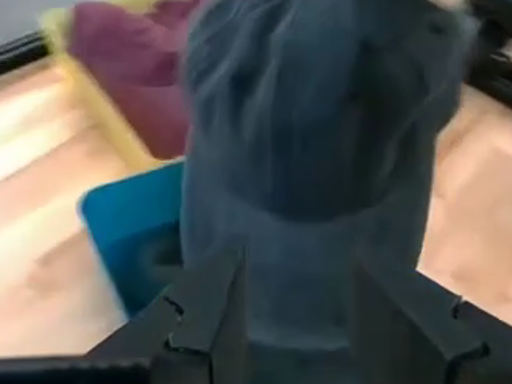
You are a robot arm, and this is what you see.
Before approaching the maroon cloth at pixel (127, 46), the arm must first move 0.132 m to the left and 0.001 m up.
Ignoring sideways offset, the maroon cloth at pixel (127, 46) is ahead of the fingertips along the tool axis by 0.394 m.
